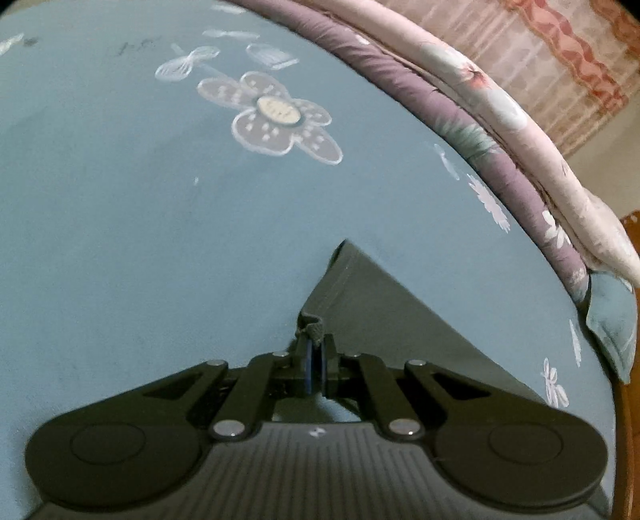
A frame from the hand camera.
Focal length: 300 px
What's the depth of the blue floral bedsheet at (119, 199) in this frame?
approximately 14.6 cm
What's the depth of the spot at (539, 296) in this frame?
approximately 44.2 cm
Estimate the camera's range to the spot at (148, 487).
approximately 3.7 cm
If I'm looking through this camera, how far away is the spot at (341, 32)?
approximately 54.5 cm
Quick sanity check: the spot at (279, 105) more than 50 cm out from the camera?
no
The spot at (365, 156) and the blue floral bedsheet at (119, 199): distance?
approximately 26.8 cm
